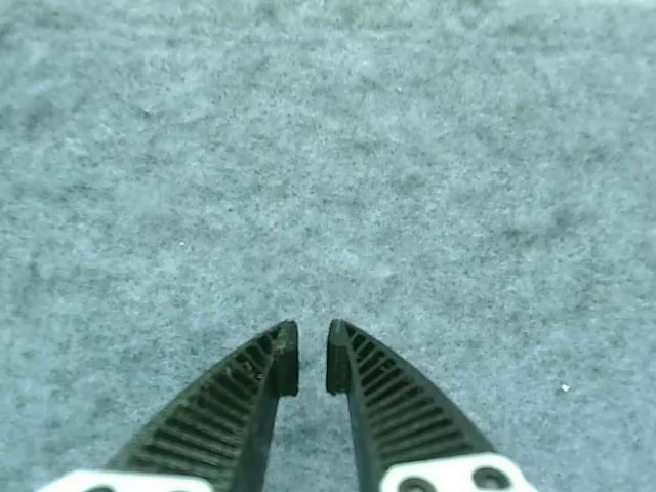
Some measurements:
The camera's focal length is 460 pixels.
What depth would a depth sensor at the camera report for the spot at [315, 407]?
Roughly 143 mm.
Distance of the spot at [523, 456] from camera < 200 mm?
yes
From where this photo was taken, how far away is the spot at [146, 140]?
159 mm, roughly.
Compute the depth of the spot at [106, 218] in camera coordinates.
Around 154 mm.
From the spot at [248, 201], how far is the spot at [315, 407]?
70 mm
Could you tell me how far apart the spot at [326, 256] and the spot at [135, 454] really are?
They're about 86 mm apart.
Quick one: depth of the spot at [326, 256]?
Around 152 mm.
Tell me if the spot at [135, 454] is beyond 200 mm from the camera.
no
